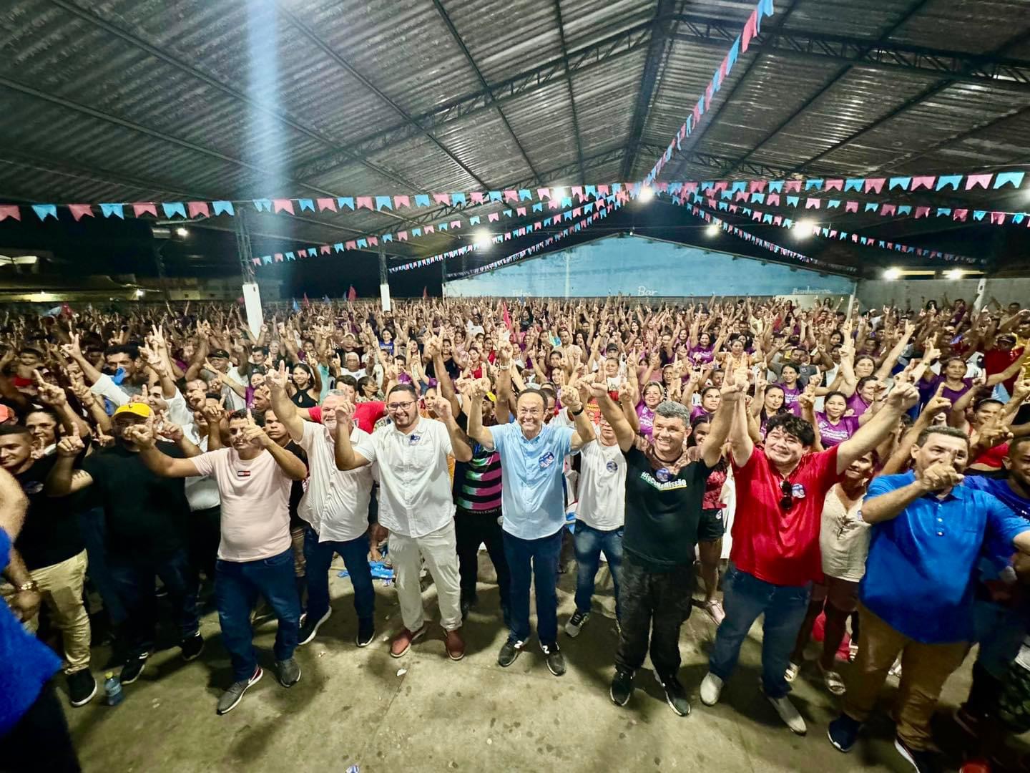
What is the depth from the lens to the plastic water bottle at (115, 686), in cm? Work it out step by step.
Opposite edges: (111, 671), (114, 706)
Physical size across the view: about 22.2 cm
Size in the image = sqrt((114 - 111)^2 + (706 - 671)^2) = 35 px
Focal length: about 420 px
Depth = focal length * physical size / size in the image = 420 * 22.2 / 35 = 266.4 cm
